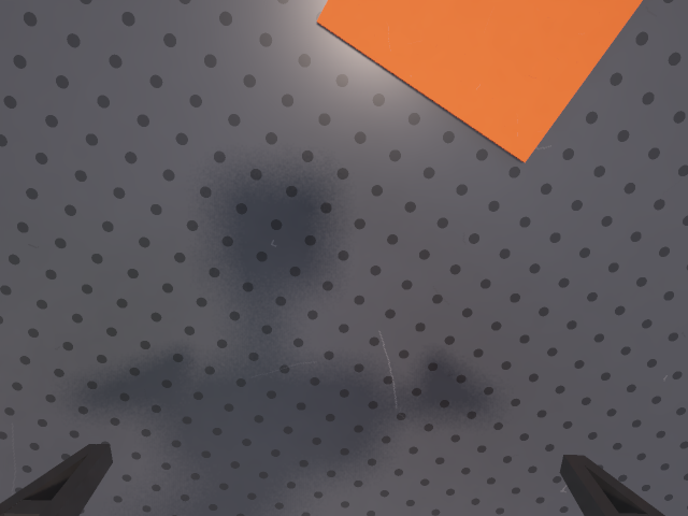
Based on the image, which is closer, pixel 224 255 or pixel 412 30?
pixel 412 30

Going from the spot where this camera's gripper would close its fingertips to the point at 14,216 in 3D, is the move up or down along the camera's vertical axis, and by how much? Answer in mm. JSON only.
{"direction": "up", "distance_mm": 61}

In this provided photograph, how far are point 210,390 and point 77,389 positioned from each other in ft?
0.198

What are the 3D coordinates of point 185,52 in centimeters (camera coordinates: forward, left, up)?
(15.7, 5.7, 7.4)

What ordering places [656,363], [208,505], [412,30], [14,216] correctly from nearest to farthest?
[412,30]
[14,216]
[656,363]
[208,505]

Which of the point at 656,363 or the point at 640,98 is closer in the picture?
the point at 640,98

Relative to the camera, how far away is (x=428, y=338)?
0.196 m

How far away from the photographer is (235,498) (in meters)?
0.224

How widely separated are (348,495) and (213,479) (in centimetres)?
6.9

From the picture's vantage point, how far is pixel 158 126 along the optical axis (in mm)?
165

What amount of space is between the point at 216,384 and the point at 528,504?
173 mm

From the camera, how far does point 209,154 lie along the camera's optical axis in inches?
6.64

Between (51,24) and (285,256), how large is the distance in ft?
0.381

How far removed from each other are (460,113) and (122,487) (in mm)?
236

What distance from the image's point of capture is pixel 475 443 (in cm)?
21.6

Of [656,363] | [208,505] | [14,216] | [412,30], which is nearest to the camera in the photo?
[412,30]

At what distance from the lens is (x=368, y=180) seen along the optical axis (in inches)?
6.81

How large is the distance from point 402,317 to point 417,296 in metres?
0.012

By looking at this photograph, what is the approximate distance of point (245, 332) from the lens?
0.194 metres

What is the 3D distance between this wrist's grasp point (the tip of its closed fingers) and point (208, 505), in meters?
0.167

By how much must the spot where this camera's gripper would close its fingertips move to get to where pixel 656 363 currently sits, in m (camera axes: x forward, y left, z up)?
(0.106, -0.146, -0.004)

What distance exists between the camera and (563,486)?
0.226m

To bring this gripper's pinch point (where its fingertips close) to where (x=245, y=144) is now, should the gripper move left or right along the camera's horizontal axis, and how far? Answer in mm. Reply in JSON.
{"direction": "left", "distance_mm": 36}

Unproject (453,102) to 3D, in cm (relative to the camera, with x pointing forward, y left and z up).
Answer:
(16.2, -4.0, 5.7)

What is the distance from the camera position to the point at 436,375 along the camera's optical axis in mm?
203

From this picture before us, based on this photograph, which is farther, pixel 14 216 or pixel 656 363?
pixel 656 363

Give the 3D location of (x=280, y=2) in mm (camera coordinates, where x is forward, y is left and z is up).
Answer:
(153, 22, 89)
